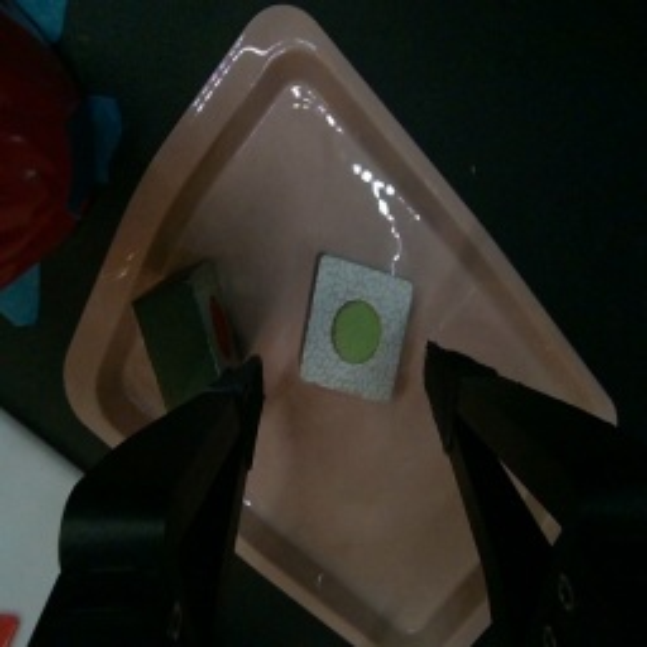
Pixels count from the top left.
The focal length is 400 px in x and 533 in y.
Can you see whether point column 314, row 514 or point column 155, row 140 is farther from the camera? Answer in JSON. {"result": "point column 314, row 514"}
Check whether the camera can see a flat pink tray. Answer in JSON. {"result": true}
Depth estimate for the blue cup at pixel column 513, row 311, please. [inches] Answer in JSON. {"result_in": null}
What's the z-distance of point column 18, row 582 from the camera? [inches] Answer in JSON. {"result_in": 7.4}
